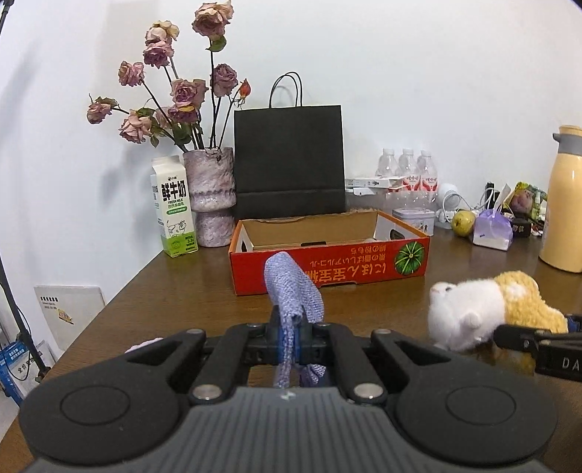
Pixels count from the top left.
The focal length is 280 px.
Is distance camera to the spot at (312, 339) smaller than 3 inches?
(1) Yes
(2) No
2

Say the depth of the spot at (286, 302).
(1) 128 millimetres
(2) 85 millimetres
1

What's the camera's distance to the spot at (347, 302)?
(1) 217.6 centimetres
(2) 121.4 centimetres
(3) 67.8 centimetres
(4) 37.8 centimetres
4

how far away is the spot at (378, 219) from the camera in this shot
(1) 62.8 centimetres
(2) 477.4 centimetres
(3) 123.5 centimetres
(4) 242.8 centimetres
1

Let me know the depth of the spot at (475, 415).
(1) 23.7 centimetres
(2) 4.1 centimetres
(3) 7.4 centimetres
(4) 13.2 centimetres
2

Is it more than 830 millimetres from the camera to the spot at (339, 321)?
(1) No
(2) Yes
1

